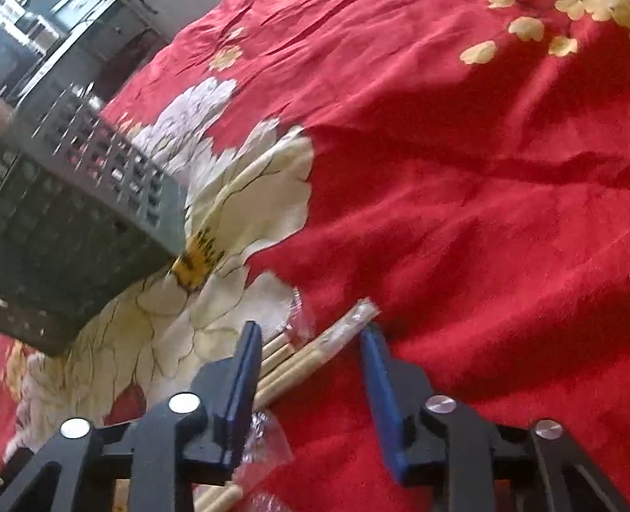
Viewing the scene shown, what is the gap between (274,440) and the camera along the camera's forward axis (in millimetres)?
116

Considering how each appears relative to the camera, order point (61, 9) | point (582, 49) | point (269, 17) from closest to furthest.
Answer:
point (582, 49)
point (269, 17)
point (61, 9)

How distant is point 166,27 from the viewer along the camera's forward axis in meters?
1.53

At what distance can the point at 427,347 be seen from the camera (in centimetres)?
10.2

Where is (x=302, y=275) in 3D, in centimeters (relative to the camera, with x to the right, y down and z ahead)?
(-0.5, 0.7, 14.0)

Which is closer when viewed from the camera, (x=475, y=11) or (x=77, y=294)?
(x=475, y=11)

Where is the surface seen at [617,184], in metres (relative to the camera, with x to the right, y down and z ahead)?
(0.096, -0.022, 0.085)

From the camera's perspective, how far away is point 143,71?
1.523 ft

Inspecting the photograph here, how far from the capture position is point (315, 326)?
0.423 ft

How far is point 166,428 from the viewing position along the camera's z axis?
68mm

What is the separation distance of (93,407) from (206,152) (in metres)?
0.18

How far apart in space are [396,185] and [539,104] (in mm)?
65

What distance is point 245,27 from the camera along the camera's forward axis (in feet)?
0.95

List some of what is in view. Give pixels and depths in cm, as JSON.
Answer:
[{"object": "basket", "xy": [75, 221], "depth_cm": 15.5}]

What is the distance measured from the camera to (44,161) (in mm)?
126

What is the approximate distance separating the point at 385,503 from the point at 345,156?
0.414ft

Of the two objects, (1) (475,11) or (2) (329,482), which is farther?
(1) (475,11)

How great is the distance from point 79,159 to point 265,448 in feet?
0.50
